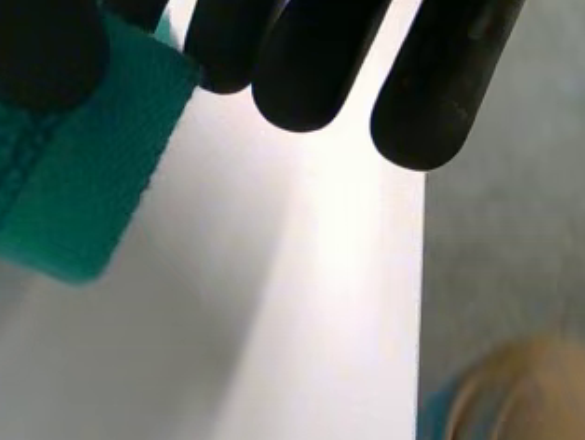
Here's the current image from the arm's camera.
Estimate the distance between the camera and the point at (325, 399).
It's roughly 25.1 cm from the lens.
Give me the depth of the point at (259, 256).
Estimated at 25.4 cm.
How far is the point at (259, 256) located from the point at (310, 334)?
Estimated: 3.2 cm.
Where along the depth axis is the point at (243, 200), counting from the camera?
I'd say 26.0 cm.
Now find how far the point at (315, 172) is from the point at (200, 232).
My estimate is 7.4 cm.
Is it the case that the point at (200, 232) is closer to the camera than the point at (347, 144)?
yep
Who is nearer to the camera, the point at (315, 172) or the point at (310, 334)?
The point at (310, 334) is the nearer one.
